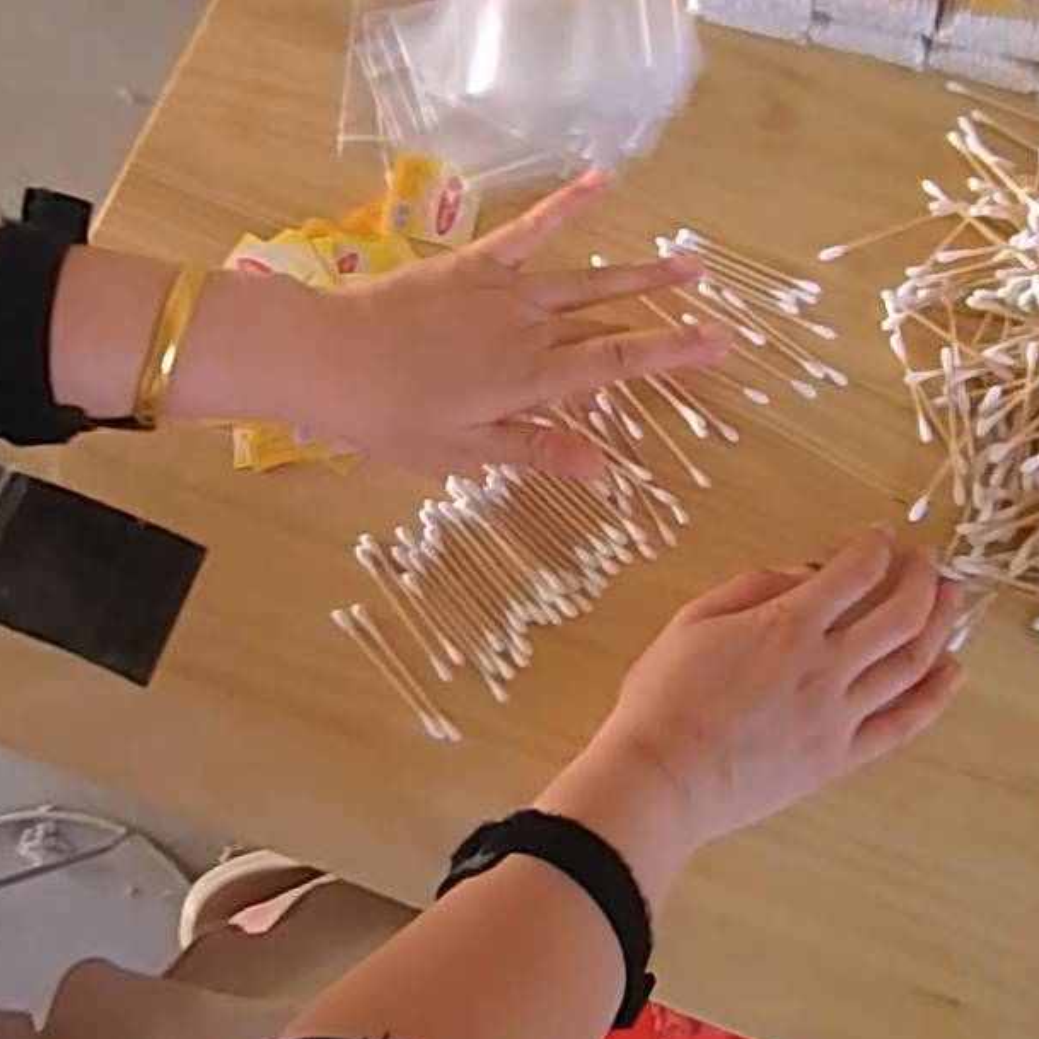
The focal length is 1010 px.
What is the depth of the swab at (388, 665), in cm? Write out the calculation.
Endpoints: (343, 609), (456, 742)
Physical size ≈ 7.5 cm
Size in pixels = sqrt((456 - 343)^2 + (742 - 609)^2) = 175 px
Depth = focal length * physical size / size in pixels = 1010 * 7.5 / 175 = 43.3 cm
